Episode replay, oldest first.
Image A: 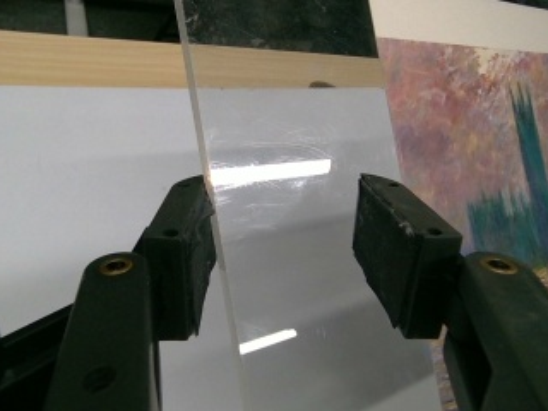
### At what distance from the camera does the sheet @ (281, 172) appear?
roughly 12.2 centimetres

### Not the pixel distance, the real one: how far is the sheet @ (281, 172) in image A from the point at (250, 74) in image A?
roughly 3.3 centimetres

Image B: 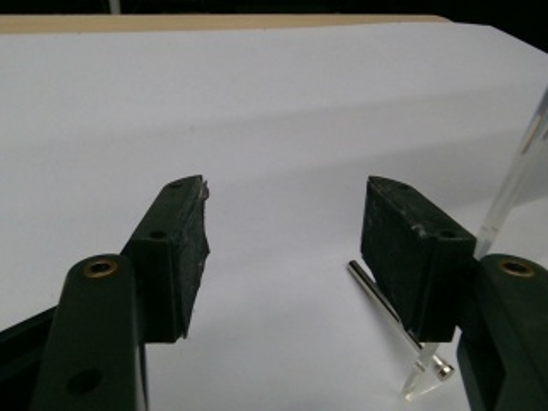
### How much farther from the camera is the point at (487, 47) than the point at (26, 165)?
roughly 30.4 centimetres

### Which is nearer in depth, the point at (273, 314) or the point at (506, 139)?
the point at (273, 314)

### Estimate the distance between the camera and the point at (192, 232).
roughly 8.9 centimetres

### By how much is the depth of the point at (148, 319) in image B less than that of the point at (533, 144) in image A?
9.5 centimetres

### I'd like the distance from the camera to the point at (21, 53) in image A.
roughly 30.5 centimetres

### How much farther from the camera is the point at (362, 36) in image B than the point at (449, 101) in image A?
30.2 centimetres

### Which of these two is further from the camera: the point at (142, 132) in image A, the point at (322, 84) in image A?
the point at (142, 132) in image A

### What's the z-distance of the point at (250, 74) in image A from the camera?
roughly 11.9 centimetres

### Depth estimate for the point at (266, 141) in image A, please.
roughly 12.1 centimetres

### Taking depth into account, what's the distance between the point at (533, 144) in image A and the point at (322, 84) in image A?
roughly 11.2 centimetres

